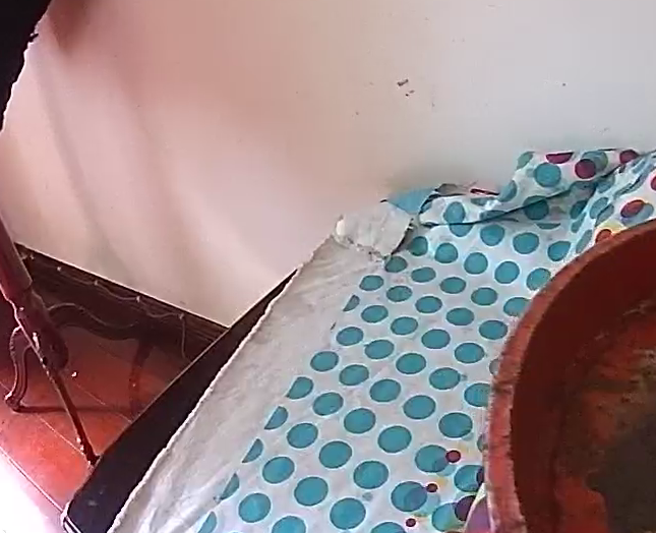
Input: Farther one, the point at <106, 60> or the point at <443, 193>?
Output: The point at <106, 60>.
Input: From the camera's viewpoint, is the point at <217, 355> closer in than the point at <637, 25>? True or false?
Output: False.
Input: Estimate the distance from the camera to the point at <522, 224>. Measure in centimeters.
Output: 56.4 cm.
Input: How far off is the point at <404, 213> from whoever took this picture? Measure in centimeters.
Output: 62.5 cm.
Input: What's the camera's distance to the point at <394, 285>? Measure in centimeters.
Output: 58.4 cm.
